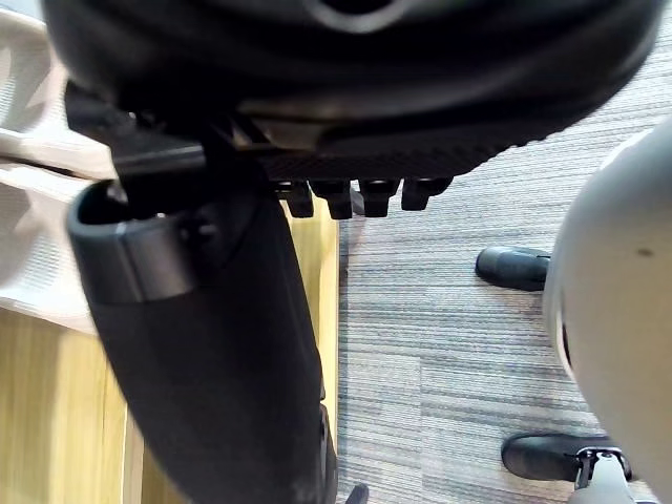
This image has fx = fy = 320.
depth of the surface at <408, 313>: 573 mm
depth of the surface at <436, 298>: 560 mm
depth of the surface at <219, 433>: 56 mm
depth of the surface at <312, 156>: 60 mm
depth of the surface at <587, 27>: 37 mm
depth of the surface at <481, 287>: 537 mm
